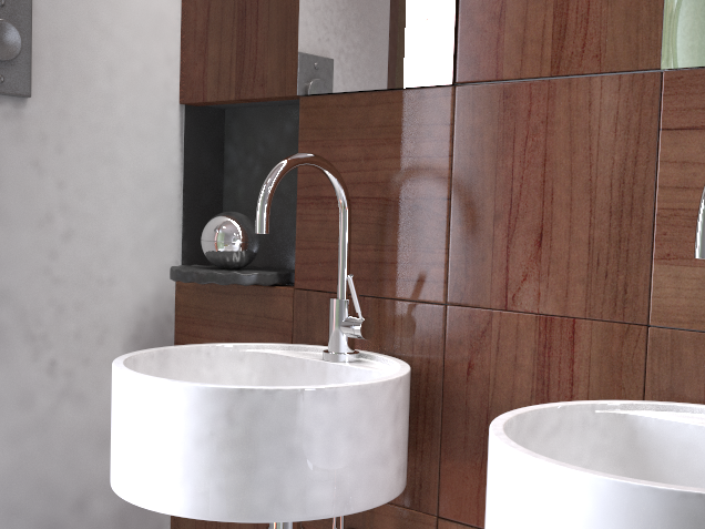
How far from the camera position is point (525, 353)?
4.41 feet

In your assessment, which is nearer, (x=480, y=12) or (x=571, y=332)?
(x=571, y=332)

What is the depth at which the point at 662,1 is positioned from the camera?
3.96 feet

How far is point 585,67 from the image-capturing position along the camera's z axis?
4.19ft

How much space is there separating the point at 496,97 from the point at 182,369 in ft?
2.07

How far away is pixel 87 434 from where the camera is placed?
1730 mm

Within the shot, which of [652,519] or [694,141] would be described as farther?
[694,141]

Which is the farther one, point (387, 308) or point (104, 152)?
point (104, 152)

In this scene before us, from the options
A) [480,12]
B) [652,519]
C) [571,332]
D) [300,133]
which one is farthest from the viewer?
[300,133]

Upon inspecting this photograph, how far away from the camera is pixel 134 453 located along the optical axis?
1253 millimetres

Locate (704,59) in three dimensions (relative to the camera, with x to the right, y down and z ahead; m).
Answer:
(0.42, -0.25, 1.17)

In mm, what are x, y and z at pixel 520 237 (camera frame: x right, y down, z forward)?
(231, -37, 1348)

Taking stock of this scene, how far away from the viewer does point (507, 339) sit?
136 cm

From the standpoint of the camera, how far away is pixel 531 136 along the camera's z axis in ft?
4.38

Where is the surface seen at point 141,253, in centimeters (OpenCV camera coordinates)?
(-38, -2, 179)

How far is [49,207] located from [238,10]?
0.47 metres

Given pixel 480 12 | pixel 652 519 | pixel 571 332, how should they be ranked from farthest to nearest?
pixel 480 12 > pixel 571 332 > pixel 652 519

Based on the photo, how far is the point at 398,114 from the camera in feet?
4.89

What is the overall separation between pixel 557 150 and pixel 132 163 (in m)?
0.81

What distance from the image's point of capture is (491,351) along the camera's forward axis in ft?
4.53

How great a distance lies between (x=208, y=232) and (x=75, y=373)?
0.33 m

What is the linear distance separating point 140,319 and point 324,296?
398 mm

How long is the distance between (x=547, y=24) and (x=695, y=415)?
1.79ft
